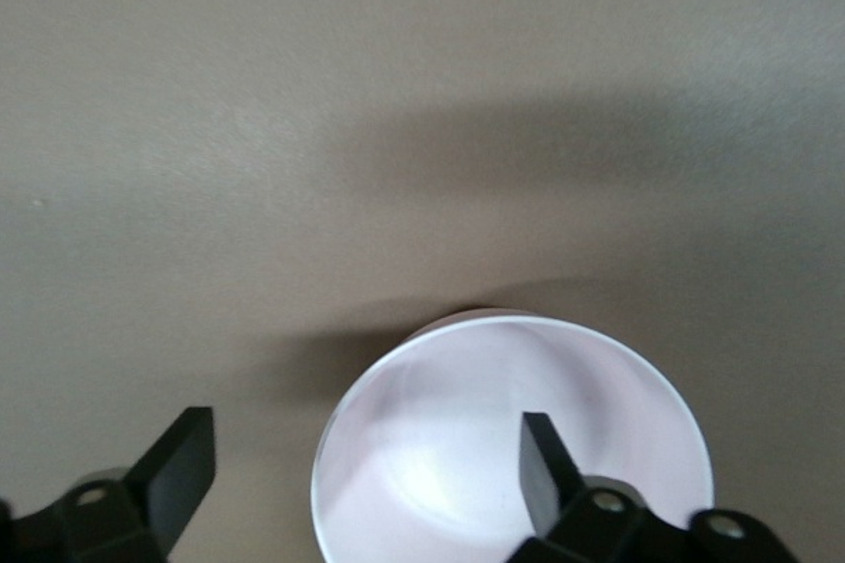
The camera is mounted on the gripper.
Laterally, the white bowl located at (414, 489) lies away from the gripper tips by 15 millimetres right.
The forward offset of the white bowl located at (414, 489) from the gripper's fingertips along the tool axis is 32 millimetres.
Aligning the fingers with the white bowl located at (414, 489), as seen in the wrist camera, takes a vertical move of 33 millimetres down.
